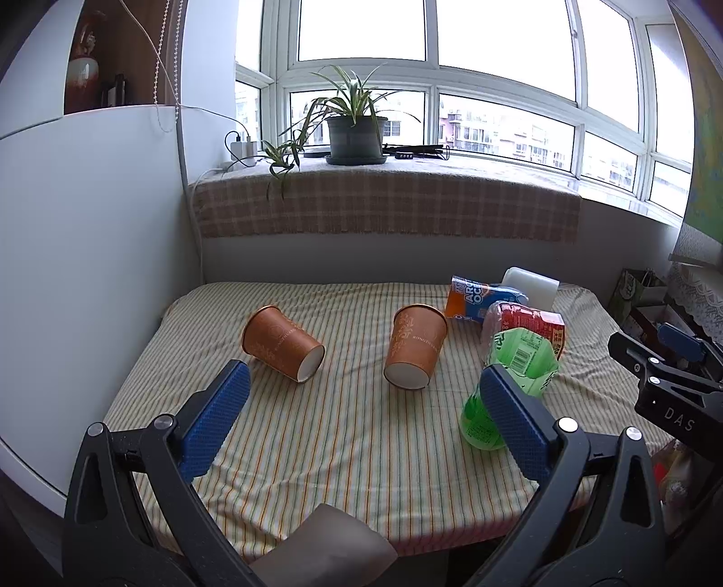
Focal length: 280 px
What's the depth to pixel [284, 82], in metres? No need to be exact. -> 0.95
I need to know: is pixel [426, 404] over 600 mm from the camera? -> No
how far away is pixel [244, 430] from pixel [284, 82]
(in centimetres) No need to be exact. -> 129
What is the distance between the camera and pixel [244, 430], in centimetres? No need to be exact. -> 25
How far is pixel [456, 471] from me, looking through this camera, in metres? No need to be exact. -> 0.21
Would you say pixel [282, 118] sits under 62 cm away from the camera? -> No
